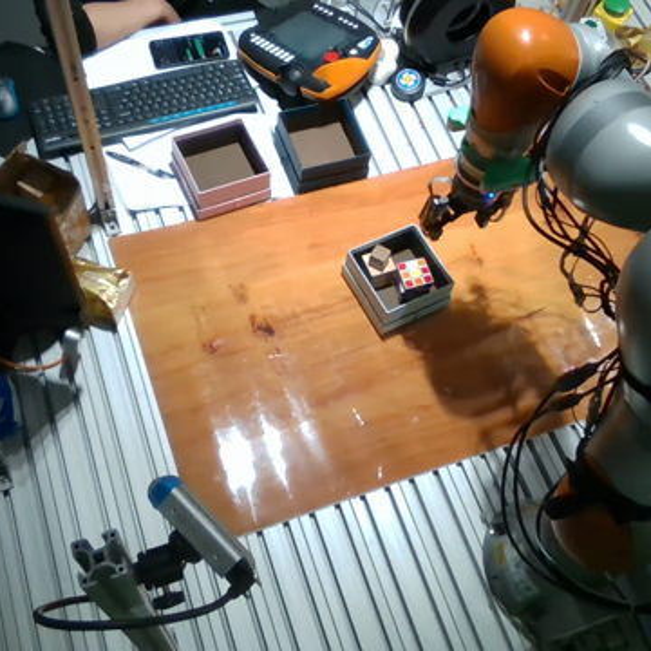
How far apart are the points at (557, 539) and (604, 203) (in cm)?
40.2
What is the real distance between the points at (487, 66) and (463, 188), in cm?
24.5
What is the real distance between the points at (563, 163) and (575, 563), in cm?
46.4
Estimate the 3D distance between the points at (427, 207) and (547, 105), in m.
0.30
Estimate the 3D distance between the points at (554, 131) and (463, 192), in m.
0.32
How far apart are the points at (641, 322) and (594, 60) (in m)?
0.41
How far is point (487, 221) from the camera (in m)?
1.33
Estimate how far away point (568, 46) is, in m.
0.96
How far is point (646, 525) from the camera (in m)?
0.91
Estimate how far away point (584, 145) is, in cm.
84.5
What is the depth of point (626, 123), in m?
0.83
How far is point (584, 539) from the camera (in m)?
0.95
